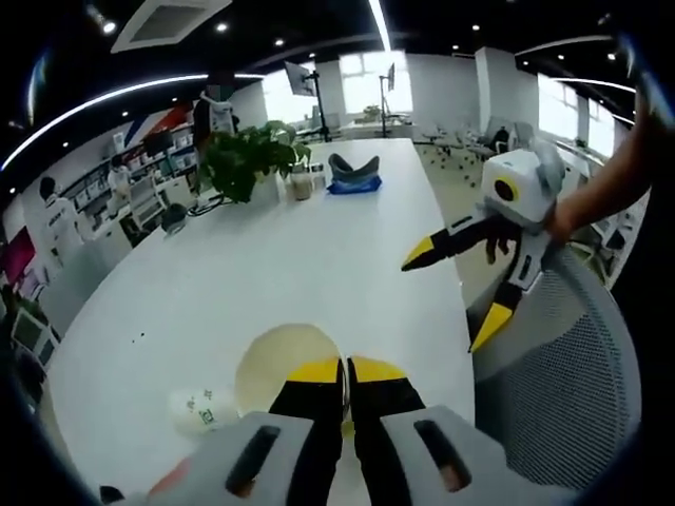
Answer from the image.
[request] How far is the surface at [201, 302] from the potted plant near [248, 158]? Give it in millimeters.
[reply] 421 mm
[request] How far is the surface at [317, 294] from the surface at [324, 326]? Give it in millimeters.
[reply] 68 mm
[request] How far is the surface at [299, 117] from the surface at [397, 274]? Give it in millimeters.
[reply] 5431 mm
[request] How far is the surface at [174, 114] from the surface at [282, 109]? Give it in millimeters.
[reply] 2854 mm
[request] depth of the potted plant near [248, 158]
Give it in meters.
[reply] 0.572 m
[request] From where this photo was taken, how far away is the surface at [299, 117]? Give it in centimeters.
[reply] 456.9 cm
